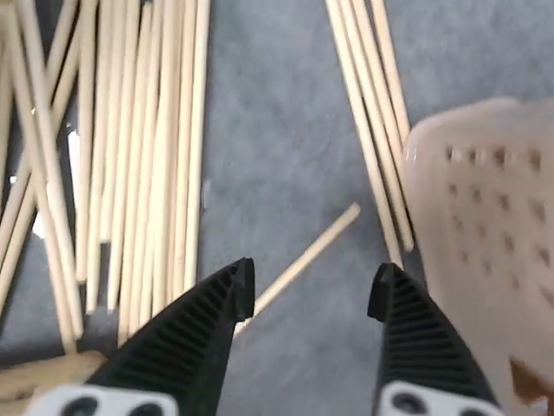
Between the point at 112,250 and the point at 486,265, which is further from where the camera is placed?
the point at 112,250

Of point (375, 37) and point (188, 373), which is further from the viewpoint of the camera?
point (375, 37)

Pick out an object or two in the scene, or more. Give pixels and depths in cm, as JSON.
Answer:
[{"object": "single slanted chopstick", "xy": [322, 239], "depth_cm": 21.4}, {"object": "basket wall", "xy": [485, 200], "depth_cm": 14.4}]

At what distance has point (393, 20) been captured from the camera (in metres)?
0.20

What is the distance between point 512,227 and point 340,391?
0.15 m

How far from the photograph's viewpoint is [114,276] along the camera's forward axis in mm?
203

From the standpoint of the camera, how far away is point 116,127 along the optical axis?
19.2 centimetres

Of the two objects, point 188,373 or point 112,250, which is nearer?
point 188,373

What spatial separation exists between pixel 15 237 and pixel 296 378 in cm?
16.9

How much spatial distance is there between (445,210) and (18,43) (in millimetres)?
211

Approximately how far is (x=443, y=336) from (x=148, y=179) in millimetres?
157

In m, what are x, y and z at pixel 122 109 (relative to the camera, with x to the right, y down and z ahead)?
(-0.079, -0.048, 0.190)

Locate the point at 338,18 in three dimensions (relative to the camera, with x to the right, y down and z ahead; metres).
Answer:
(0.027, -0.095, 0.197)

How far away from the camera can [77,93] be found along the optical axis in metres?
0.19

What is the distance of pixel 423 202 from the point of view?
0.647 feet

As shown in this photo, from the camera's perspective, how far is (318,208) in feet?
0.70

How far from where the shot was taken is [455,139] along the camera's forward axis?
0.16 meters

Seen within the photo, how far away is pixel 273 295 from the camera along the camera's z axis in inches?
8.52
